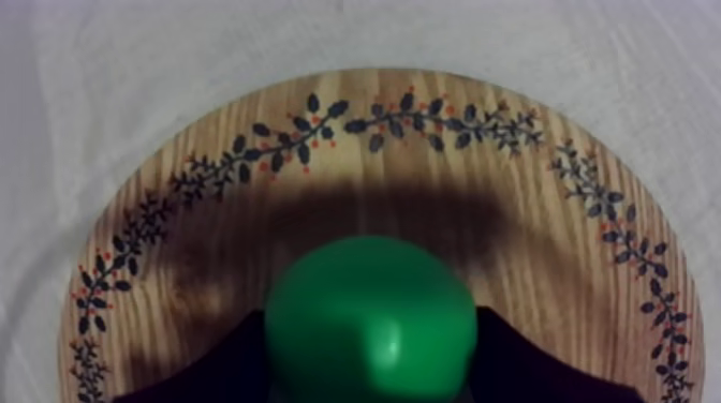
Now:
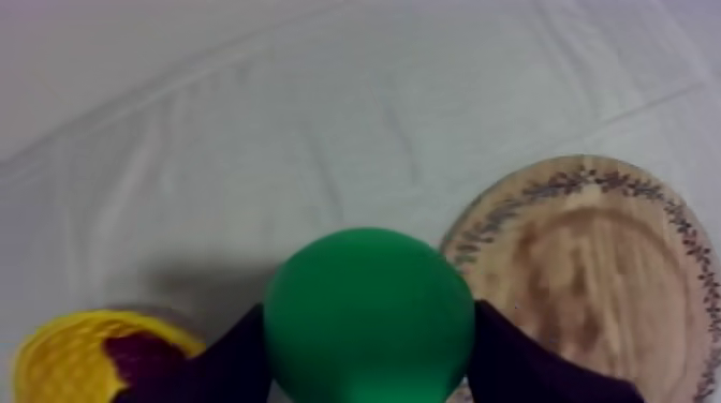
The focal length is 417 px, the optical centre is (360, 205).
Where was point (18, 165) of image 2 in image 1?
out of view
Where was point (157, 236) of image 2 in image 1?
out of view
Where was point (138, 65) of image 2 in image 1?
out of view
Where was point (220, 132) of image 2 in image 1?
out of view
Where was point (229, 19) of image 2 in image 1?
out of view
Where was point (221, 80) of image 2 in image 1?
out of view
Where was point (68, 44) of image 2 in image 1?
out of view
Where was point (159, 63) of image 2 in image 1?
out of view
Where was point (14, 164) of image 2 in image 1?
out of view
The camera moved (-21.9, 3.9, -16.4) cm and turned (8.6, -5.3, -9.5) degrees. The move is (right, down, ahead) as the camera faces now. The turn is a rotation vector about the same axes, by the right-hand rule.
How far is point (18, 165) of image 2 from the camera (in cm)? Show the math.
In image 1: out of view, so can't triangulate
Estimated depth ≈ 45.1 cm
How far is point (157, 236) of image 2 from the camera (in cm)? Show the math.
In image 1: out of view, so can't triangulate
Estimated depth ≈ 40.6 cm
